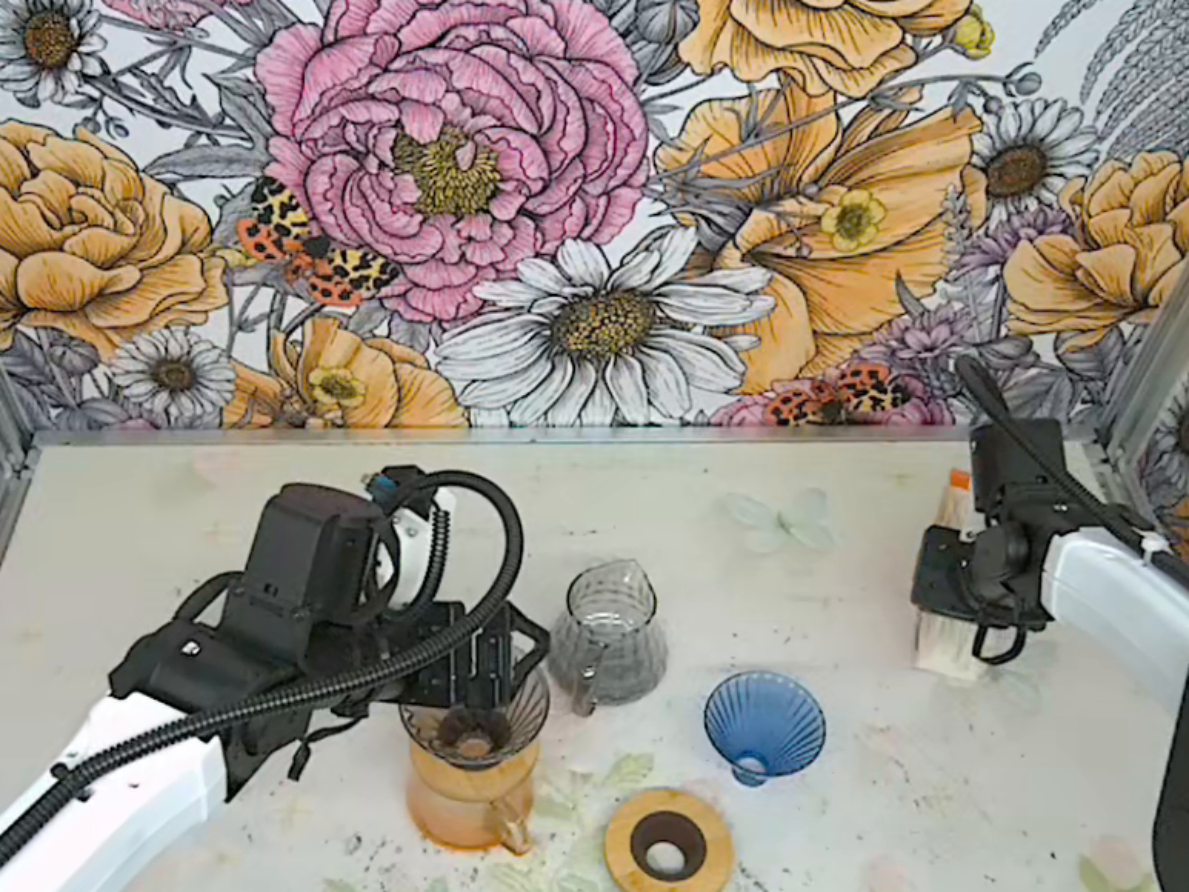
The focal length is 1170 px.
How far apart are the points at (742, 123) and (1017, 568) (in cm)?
47.9
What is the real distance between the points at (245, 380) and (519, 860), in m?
0.592
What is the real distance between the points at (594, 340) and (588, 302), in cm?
5.3
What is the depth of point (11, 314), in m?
1.157
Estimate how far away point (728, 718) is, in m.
0.963
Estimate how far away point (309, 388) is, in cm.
124.0
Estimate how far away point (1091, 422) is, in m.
1.274
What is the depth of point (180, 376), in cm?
122.1
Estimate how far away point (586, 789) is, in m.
0.979
